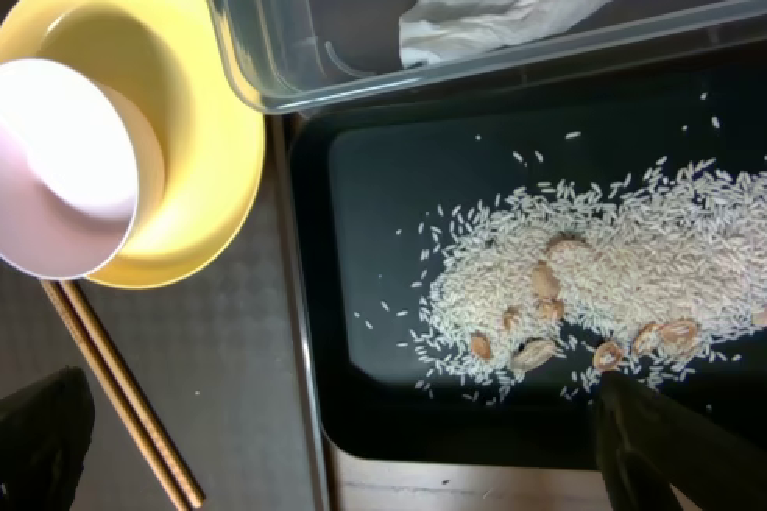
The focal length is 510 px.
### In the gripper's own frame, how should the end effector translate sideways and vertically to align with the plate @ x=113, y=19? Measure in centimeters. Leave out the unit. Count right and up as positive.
(-13.3, 6.0)

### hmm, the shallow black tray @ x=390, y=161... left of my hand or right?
right

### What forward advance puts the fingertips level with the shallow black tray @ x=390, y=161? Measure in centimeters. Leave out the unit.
19.8

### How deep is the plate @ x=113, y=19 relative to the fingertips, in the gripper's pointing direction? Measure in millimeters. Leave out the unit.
249

